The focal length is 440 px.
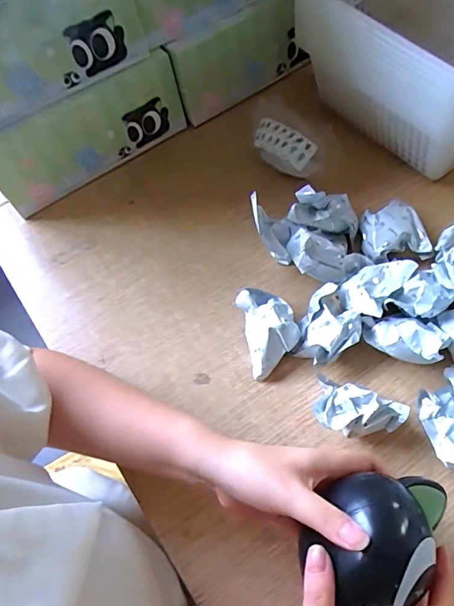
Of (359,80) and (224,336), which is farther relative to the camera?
(359,80)

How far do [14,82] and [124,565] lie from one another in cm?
48.0

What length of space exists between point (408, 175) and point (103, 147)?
14.67 inches

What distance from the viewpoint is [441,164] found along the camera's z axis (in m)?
0.495

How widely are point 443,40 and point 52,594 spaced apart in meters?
0.731

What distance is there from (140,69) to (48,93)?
0.348ft

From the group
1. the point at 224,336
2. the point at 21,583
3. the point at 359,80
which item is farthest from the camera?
the point at 359,80

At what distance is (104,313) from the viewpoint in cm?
50.5

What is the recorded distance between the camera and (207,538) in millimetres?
356

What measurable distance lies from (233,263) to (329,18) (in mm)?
281

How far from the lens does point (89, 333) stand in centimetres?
49.4

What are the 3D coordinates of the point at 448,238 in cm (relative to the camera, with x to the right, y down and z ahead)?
(22.9, -6.2, 43.9)

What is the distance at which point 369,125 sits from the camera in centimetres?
56.3

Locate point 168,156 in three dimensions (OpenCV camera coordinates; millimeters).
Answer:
(-70, -186, 634)

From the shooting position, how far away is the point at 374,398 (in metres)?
0.360

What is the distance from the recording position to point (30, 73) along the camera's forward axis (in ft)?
1.718

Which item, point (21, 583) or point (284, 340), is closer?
point (21, 583)

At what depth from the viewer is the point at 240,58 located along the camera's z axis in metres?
0.611

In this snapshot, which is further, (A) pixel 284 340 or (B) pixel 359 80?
(B) pixel 359 80

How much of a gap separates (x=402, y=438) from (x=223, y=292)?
0.241 metres

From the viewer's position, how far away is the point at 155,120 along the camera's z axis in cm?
61.5

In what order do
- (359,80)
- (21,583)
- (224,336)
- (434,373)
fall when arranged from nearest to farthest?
1. (21,583)
2. (434,373)
3. (224,336)
4. (359,80)

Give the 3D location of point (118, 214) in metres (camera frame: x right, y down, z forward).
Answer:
(-0.126, -0.100, 0.583)
